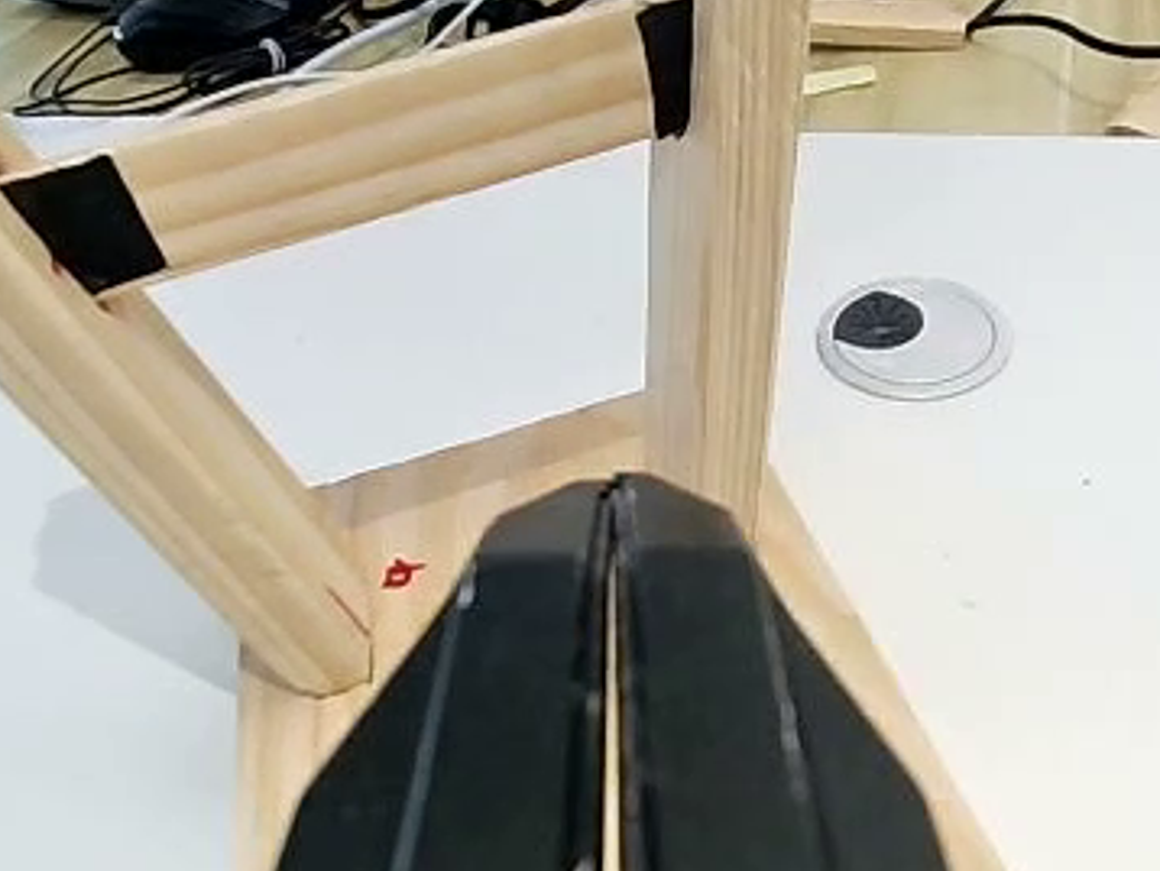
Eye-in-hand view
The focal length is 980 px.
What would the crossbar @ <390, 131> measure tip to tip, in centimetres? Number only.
11.0

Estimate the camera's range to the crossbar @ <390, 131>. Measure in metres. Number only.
0.163

